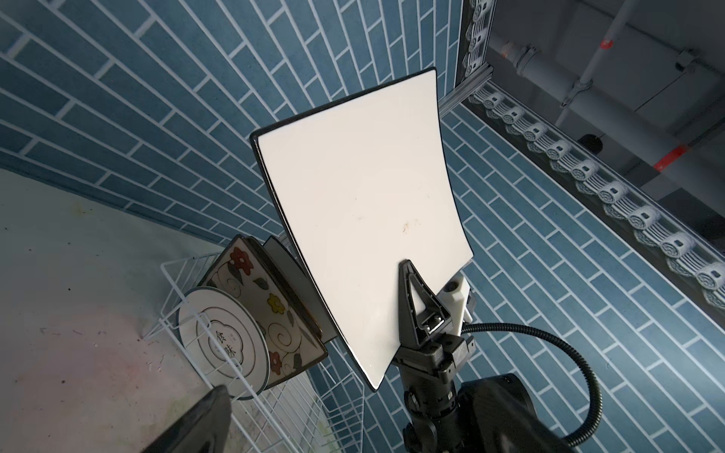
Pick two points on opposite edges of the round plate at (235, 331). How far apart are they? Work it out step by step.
Actual size ≈ 17.3 cm
Edges: (188, 292), (261, 390)
Size in pixels = √((261 - 188)² + (390 - 292)²) = 122 px
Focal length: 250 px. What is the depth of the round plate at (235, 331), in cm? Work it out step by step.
Depth = focal length · actual size / size in pixels = 250 · 17.3 / 122 = 35.5 cm
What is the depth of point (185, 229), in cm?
64.8
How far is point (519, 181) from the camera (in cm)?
69.6
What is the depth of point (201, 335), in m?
0.401
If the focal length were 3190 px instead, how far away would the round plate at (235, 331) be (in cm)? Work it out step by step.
Depth = focal length · actual size / size in pixels = 3190 · 17.3 / 122 = 452.4 cm
